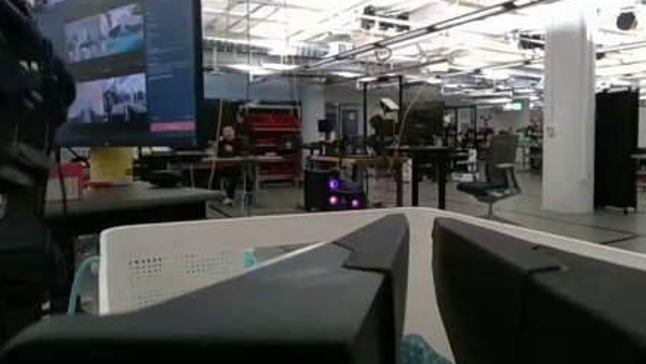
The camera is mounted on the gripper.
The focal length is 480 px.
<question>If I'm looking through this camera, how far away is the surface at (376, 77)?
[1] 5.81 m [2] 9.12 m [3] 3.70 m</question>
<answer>[1] 5.81 m</answer>
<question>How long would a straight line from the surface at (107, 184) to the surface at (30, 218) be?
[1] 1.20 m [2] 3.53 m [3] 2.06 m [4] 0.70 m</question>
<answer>[4] 0.70 m</answer>
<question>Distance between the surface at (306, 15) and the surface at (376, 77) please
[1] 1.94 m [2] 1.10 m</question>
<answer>[2] 1.10 m</answer>
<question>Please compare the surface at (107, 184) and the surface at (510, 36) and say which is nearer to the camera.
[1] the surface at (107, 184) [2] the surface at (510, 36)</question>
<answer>[1] the surface at (107, 184)</answer>
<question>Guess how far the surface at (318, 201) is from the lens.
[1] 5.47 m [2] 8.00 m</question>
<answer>[1] 5.47 m</answer>
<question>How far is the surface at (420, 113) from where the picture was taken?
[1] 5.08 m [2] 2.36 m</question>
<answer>[1] 5.08 m</answer>
